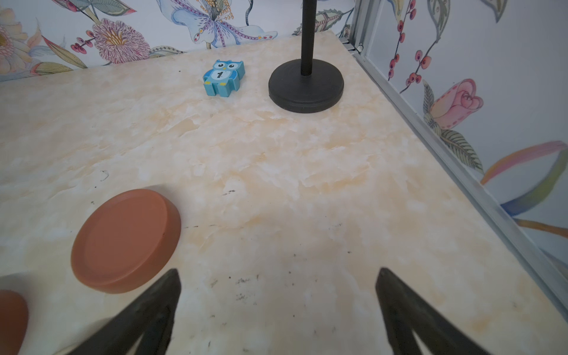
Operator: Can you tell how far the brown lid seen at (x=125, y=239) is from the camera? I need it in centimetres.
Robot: Maybe 17.2 cm.
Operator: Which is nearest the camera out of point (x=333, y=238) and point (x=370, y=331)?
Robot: Point (x=370, y=331) is nearer the lens.
